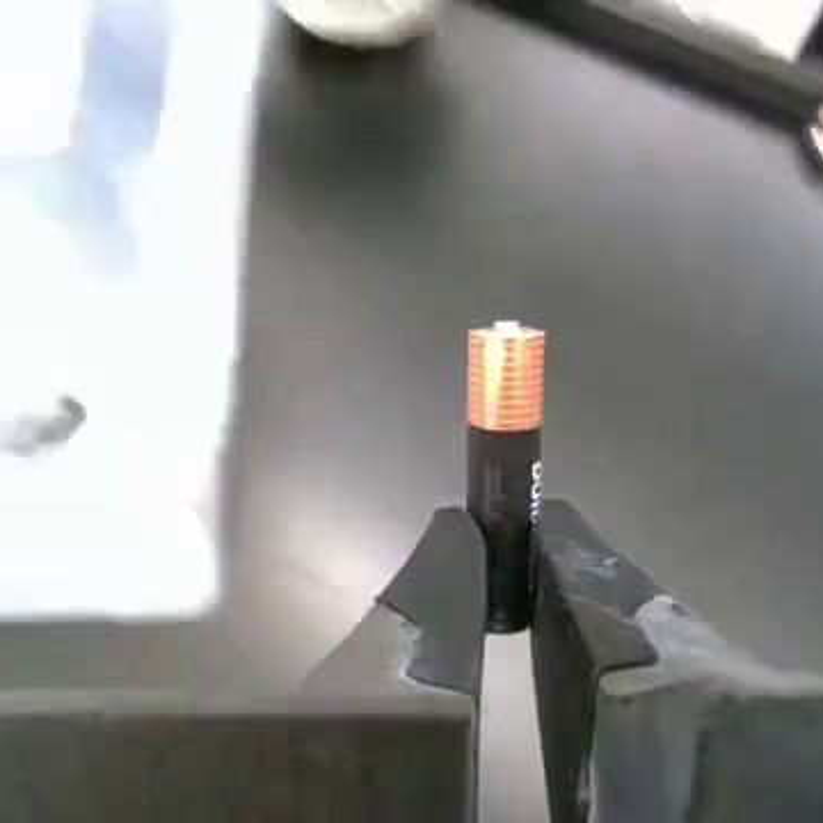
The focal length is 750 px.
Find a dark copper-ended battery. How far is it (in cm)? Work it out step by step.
Pixel: (506, 346)
Endpoints: (498, 632), (507, 323)
Size in the image = √((507 − 498)² + (632 − 323)²) = 309 px
True size ≈ 3.8 cm
Depth = focal length × true size / size in the image = 750 × 3.8 / 309 = 9.2 cm
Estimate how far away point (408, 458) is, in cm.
29.2
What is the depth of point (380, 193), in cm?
35.7
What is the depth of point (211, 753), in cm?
3.5
